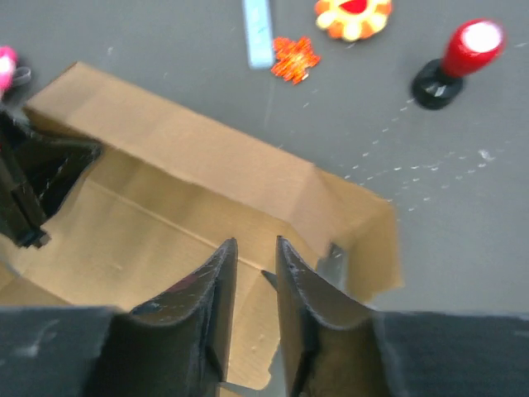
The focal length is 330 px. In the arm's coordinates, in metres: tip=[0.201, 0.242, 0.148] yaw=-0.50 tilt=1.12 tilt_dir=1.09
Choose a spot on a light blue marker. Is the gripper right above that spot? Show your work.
Light blue marker: pixel (258, 20)
Spot straight below the gripper: (263, 261)
Error right in the image: about -0.005 m
Error up in the image: about 0.224 m
Image right, in the arm's axes = (cos(yaw), sin(yaw)) = (cos(-0.50), sin(-0.50)) = (0.878, -0.479)
Image up, in the arm's axes = (-sin(yaw), cos(yaw)) = (0.479, 0.878)
Move = error right * image right + error up * image up = -0.005 * (0.878, -0.479) + 0.224 * (0.479, 0.878) = (0.103, 0.199) m
New position = tip + move = (0.201, 0.242) + (0.103, 0.199) = (0.304, 0.441) m
Distance to move = sqrt(0.103^2 + 0.199^2) = 0.224 m
Lined up (within 0.02 m)? 0.224 >= 0.02, so no
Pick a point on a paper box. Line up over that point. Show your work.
Paper box: pixel (183, 169)
Spot straight below the gripper: (263, 261)
Error right in the image: about -0.044 m
Error up in the image: about 0.047 m
Image right, in the arm's axes = (cos(yaw), sin(yaw)) = (cos(-0.50), sin(-0.50)) = (0.878, -0.479)
Image up, in the arm's axes = (-sin(yaw), cos(yaw)) = (0.479, 0.878)
Move = error right * image right + error up * image up = -0.044 * (0.878, -0.479) + 0.047 * (0.479, 0.878) = (-0.016, 0.062) m
New position = tip + move = (0.201, 0.242) + (-0.016, 0.062) = (0.185, 0.304) m
Distance to move = sqrt((-0.016)^2 + 0.062^2) = 0.064 m
Already lined up (within 0.02 m)? 0.064 >= 0.02, so no
